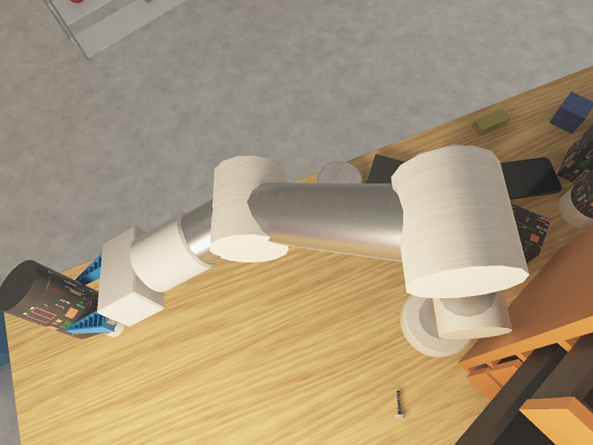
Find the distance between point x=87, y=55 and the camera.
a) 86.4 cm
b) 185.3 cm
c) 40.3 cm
b

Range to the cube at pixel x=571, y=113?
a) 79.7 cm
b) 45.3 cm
a

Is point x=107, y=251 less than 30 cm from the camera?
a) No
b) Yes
a

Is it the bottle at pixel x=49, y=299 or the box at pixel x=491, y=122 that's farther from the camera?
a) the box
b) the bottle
a

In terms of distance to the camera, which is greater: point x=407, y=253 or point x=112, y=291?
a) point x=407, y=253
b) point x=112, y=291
b

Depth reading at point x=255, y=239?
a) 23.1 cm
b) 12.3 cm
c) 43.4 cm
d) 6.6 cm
c

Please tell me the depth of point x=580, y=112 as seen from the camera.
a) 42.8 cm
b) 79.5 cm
b

